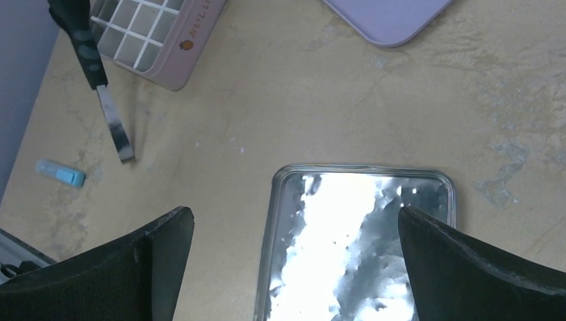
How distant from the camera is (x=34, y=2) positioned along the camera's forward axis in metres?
0.667

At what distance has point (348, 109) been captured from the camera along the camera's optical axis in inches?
14.81

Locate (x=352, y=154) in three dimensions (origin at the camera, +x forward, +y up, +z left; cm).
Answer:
(36.3, 0.7, -7.2)

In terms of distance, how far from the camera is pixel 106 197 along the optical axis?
52.4cm

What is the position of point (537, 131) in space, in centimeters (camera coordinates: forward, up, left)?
(29.0, 2.5, -21.9)

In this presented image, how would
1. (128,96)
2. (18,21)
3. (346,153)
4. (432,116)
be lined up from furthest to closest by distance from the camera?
(18,21), (128,96), (346,153), (432,116)

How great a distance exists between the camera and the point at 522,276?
0.233 feet

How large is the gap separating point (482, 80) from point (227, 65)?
303mm

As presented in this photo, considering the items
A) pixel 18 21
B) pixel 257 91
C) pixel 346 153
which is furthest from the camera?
pixel 18 21

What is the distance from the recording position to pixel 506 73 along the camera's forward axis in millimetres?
312

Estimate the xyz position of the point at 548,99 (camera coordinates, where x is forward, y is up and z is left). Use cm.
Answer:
(29.2, 5.3, -22.9)

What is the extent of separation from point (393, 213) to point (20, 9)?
73.1cm

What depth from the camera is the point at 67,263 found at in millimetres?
88

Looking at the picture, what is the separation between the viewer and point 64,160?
0.588m

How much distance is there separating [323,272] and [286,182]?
0.341 feet

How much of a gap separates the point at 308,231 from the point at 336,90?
156 millimetres

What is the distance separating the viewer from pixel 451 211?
300mm

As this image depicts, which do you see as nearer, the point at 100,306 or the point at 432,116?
the point at 100,306

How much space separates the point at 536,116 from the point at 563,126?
2.1cm

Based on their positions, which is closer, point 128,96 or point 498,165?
point 498,165

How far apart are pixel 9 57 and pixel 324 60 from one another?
59.5cm

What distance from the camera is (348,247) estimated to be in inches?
13.35

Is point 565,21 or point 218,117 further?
point 218,117
